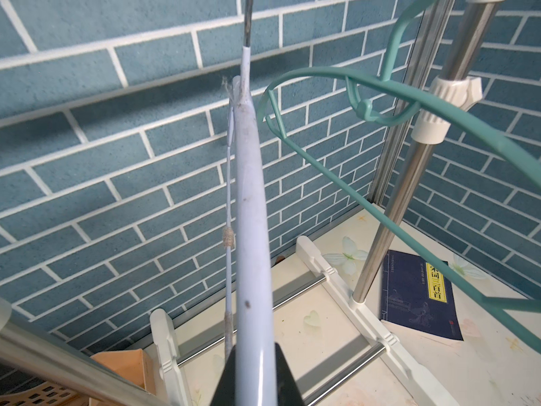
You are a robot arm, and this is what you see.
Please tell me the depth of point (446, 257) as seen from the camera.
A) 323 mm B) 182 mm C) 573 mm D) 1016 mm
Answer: C
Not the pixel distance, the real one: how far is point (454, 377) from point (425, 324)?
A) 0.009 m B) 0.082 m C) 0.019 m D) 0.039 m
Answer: B
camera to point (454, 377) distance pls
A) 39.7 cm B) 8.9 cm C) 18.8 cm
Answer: A
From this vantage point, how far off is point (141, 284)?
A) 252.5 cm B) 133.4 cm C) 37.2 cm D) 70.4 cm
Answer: C
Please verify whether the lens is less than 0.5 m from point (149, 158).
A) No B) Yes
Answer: B
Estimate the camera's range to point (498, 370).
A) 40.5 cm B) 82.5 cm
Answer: A
